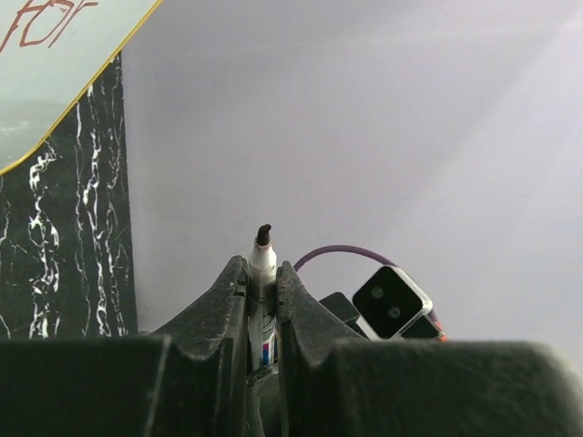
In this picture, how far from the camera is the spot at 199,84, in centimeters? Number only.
68.3
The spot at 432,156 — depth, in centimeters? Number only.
67.0
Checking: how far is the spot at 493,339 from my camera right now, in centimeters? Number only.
67.3
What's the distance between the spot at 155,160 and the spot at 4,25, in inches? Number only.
21.6
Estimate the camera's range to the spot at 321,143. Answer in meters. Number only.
0.678
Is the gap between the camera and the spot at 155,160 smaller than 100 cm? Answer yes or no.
Yes
